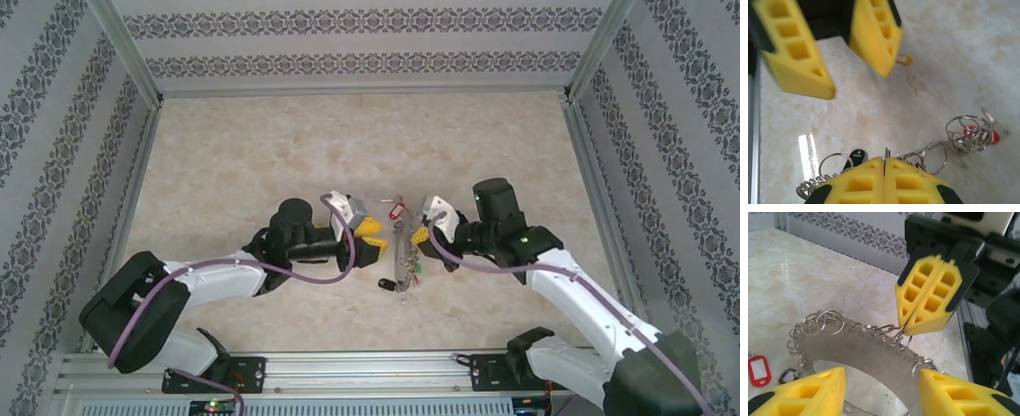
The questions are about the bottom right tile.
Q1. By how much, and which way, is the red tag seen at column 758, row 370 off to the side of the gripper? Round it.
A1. Left: 7 in

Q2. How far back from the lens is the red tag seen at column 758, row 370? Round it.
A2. About 9 in

